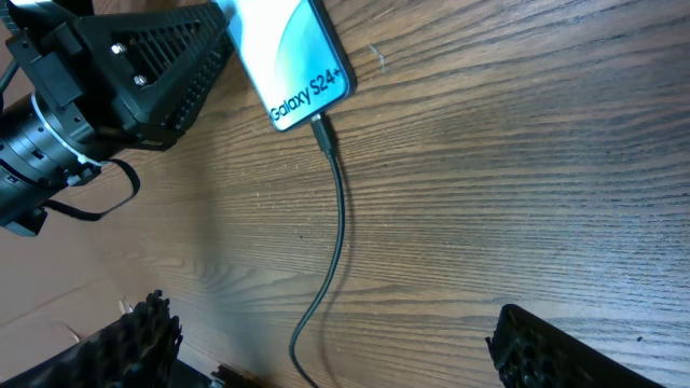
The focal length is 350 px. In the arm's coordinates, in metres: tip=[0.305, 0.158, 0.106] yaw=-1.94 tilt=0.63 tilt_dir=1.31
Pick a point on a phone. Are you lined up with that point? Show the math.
Phone: pixel (281, 30)
Spot straight below the gripper: (477, 174)
Gap right in the picture: about -0.124 m
Gap up in the picture: about 0.062 m
Picture right, in the arm's axes = (cos(yaw), sin(yaw)) = (cos(-1.94), sin(-1.94)) = (-0.361, -0.933)
Picture up, in the arm's axes = (-sin(yaw), cos(yaw)) = (0.933, -0.361)
Move = gap right * picture right + gap up * picture up = -0.124 * (-0.361, -0.933) + 0.062 * (0.933, -0.361) = (0.103, 0.093) m
Goal = tip + move = (0.305, 0.158) + (0.103, 0.093) = (0.408, 0.251) m
Distance to move = sqrt(0.103^2 + 0.093^2) = 0.139 m
Lined up (within 0.02 m)? 0.139 >= 0.02, so no
